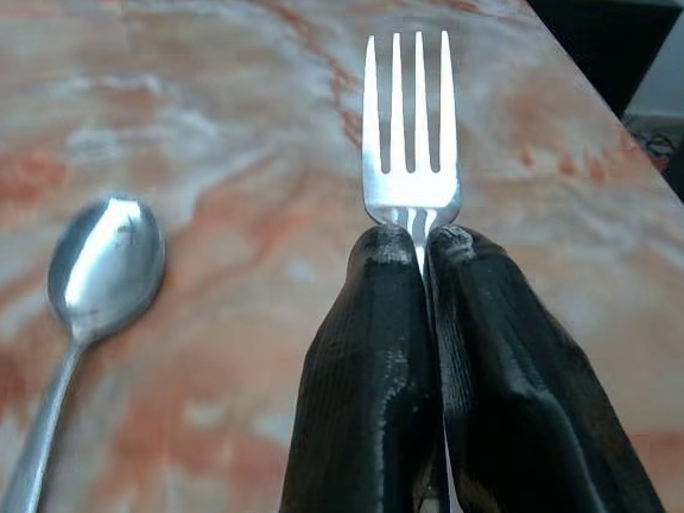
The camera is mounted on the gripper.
[request] From this vantage point, how far off is the unmarked fork at (412, 191) (inches)?
[reply] ~4.6 in
[request] From where this photo was taken, how far away is point (530, 305) (inches)?
[reply] ~2.7 in
[request] Point (39, 241) is less than 15 in from camera, true?
[reply] yes
[request] Compute the depth of point (670, 483) in camera coordinates. Give it in inches.
[reply] ~5.9 in
[request] Find the depth of point (607, 407). Give it in inches.
[reply] ~2.4 in
[request] I'm trying to tell which is farther from the camera, point (386, 169) or point (519, 192).
[reply] point (519, 192)
[request] How far does the camera sit from point (637, 151) (inches)?
[reply] ~11.6 in
